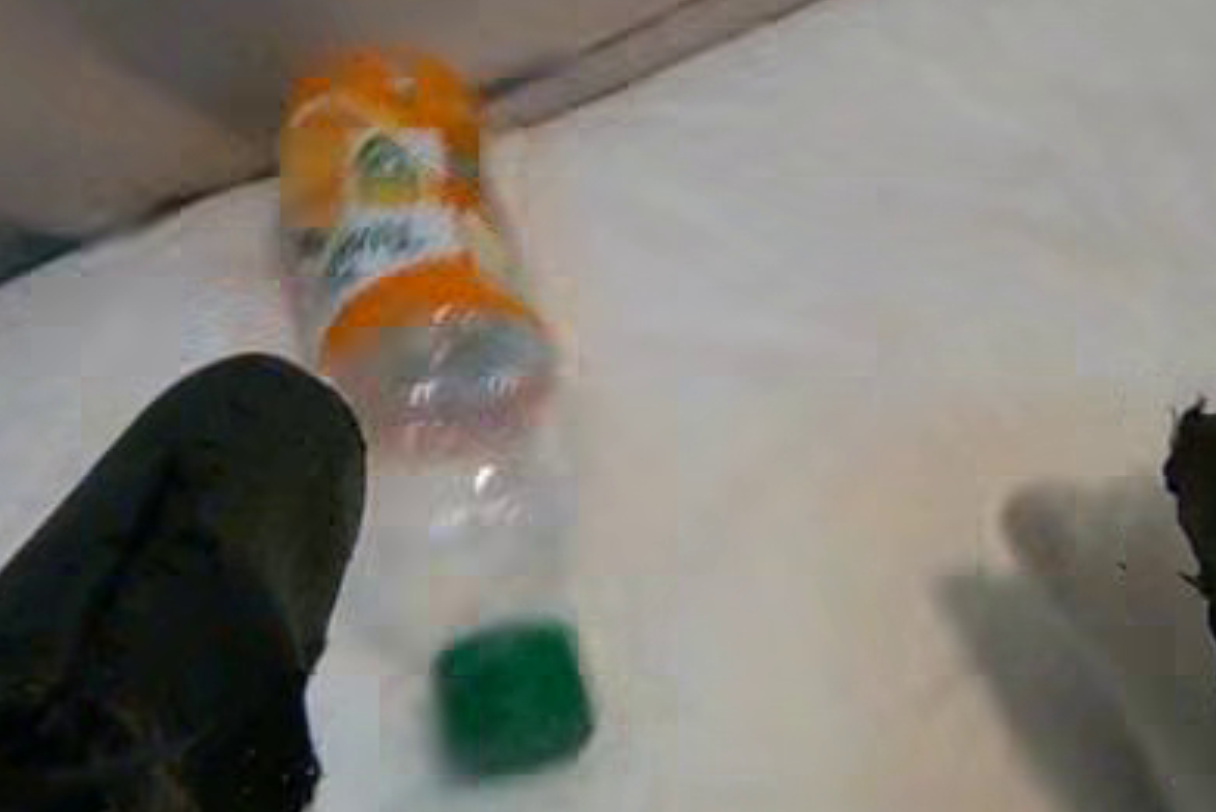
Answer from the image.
Does the green cap have a width larger than 5.3 centimeters? Return a boolean.
false
